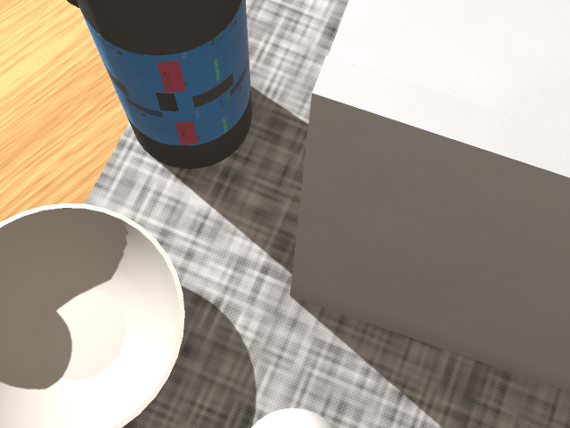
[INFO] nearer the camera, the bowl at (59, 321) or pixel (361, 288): pixel (361, 288)
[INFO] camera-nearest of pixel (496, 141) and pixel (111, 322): pixel (496, 141)
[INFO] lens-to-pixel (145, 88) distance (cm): 40.7
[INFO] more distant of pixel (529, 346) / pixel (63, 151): pixel (63, 151)
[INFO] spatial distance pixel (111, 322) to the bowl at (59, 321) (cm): 3.4
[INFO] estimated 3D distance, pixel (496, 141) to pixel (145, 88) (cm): 24.8
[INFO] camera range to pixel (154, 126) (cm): 45.6
